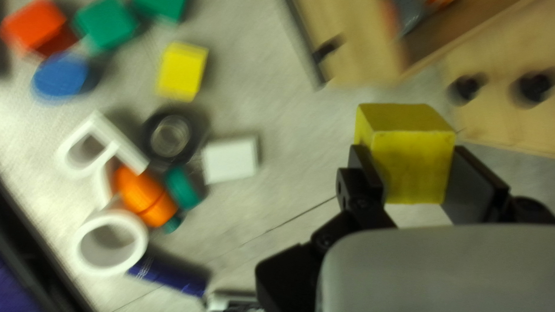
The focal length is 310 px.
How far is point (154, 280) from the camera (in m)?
0.335
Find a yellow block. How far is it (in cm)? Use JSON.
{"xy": [413, 164], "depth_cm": 14.7}
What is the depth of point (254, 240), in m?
0.382
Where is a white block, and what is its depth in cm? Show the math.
Pixel: (230, 161)
Edge pixels: (202, 164), (258, 154)
Apparent span = √((258 - 202)² + (164 - 154)²) = 57 px
Actual span ≈ 6.1 cm
Distance = focal length × actual span / apparent span = 310 × 6.1 / 57 = 33.2 cm
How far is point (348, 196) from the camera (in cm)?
12.5
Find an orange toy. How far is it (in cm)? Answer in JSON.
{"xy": [144, 196], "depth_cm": 30.5}
